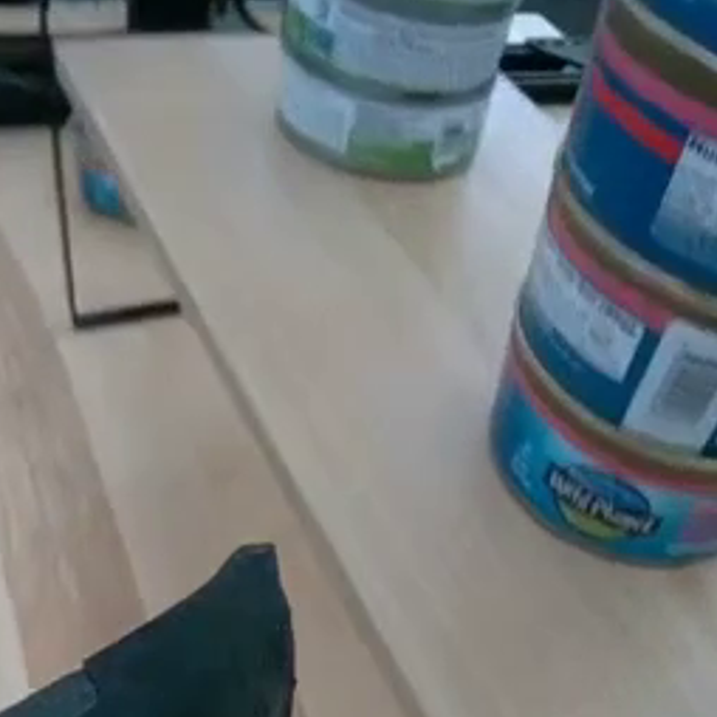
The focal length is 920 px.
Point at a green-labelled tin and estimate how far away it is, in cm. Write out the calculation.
Location: (407, 46)
Endpoints: (290, 2), (499, 64)
Apparent size = √((499 − 290)² + (64 − 2)²) = 218 px
Physical size ≈ 7.7 cm
Depth = focal length × physical size / apparent size = 920 × 7.7 / 218 = 32.5 cm
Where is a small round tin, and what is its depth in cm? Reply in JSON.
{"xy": [633, 503], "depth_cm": 22.1}
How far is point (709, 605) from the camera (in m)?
0.235
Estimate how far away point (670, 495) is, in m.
0.217
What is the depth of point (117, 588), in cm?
36.7
